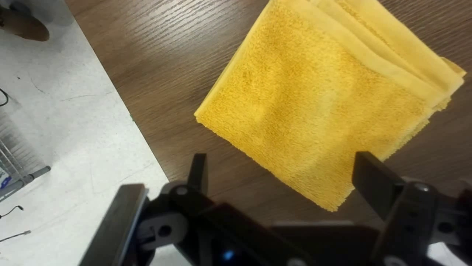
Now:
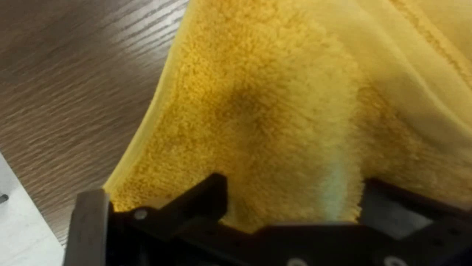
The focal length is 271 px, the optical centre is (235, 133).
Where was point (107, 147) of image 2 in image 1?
[188, 110]
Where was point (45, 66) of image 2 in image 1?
[161, 71]
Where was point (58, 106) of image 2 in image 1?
[165, 90]
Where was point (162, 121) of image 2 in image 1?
[217, 97]
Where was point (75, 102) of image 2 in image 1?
[174, 88]
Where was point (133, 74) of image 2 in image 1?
[203, 75]
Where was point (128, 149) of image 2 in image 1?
[200, 111]
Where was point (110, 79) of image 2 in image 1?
[192, 77]
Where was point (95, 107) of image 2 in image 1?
[184, 91]
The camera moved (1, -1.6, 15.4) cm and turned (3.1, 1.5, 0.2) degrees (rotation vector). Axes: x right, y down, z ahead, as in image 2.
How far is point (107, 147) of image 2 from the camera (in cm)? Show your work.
In image 1: (188, 110)
Lens distortion: small
With the camera's turn undone = (188, 110) rotated by (-3.1, -1.5, -0.2) degrees = (181, 125)
Disparity in x = 181 - 107 = 74 px
Pixels from centre = 181 - 235 = -54 px
Depth = (focal length × move right - pixels from centre × move ahead) / disparity = (271 × 1 - (-54) × 15.4) / 74 = (271 - (-831.6)) / 74 = 1102.6 / 74 = 14.9 cm
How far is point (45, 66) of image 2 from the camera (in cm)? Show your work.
In image 1: (161, 71)
Lens distortion: small
With the camera's turn undone = (161, 71) rotated by (-3.1, -1.5, -0.2) degrees = (154, 86)
Disparity in x = 154 - 45 = 109 px
Pixels from centre = 154 - 235 = -81 px
Depth = (focal length × move right - pixels from centre × move ahead) / disparity = (271 × 1 - (-81) × 15.4) / 109 = (271 - (-1247.4)) / 109 = 1518.4 / 109 = 13.9 cm
